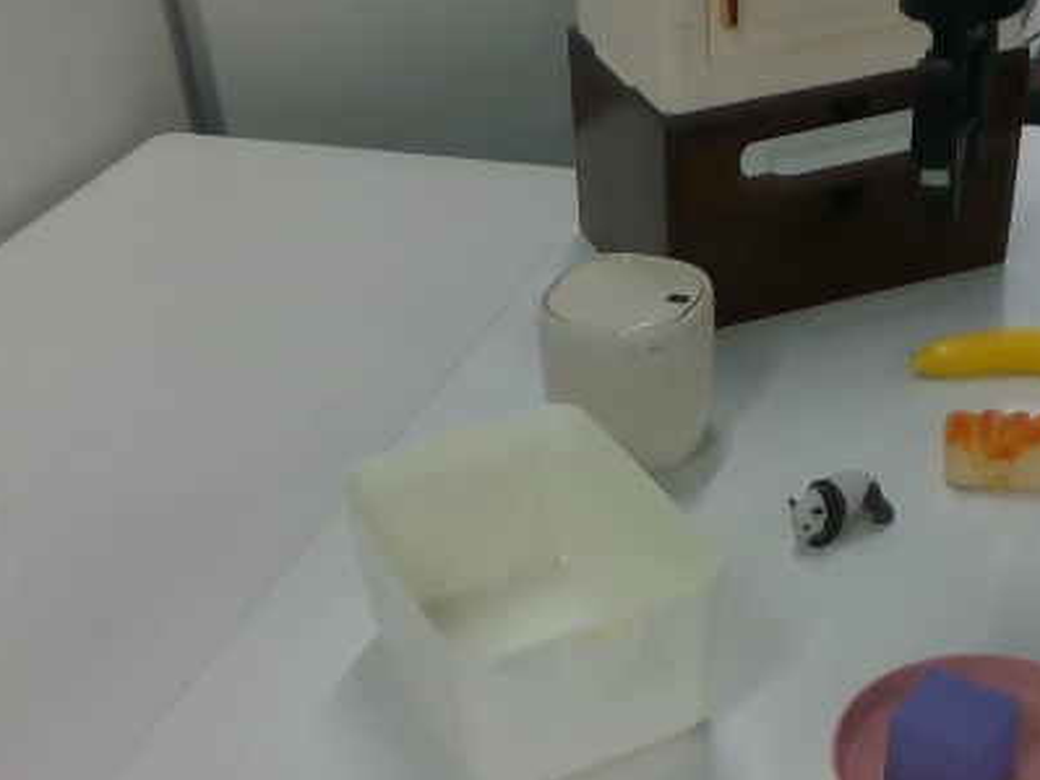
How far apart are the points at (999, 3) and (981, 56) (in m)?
0.037
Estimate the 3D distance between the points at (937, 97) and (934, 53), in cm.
3.4
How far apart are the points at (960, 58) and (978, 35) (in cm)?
3.8
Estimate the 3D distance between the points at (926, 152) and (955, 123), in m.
0.024
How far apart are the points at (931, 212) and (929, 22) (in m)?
0.112
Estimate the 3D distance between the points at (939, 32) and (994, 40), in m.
0.056
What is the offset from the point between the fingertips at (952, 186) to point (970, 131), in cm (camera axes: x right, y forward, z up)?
1.7, 2.0, 4.0
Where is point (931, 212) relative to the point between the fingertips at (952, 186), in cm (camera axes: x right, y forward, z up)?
-2.3, -4.3, -2.5
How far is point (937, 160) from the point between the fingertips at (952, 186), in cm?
8.8
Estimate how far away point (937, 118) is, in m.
0.924
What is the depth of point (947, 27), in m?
0.926
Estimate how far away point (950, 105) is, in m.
0.918
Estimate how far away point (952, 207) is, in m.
0.975
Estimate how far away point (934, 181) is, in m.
0.963
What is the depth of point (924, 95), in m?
0.921
